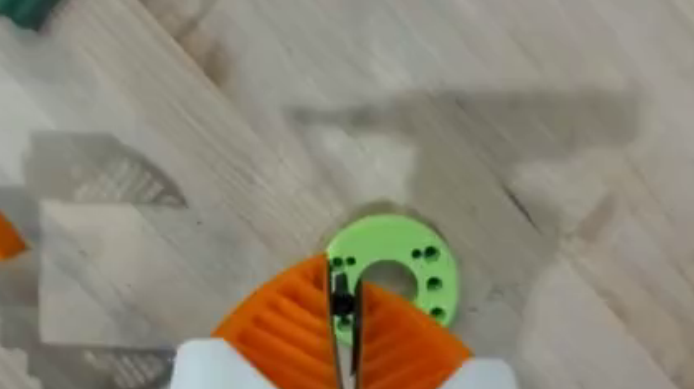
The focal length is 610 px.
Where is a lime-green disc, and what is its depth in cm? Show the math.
Position in the image: (385, 237)
Opposite edges: (332, 237), (457, 282)
Apparent size = sqrt((457 - 332)^2 + (282 - 237)^2) = 133 px
True size: about 8.0 cm
Distance = focal length * true size / apparent size = 610 * 8.0 / 133 = 36.7 cm
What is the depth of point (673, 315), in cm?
38.6
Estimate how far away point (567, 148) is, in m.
0.37
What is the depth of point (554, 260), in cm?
38.2
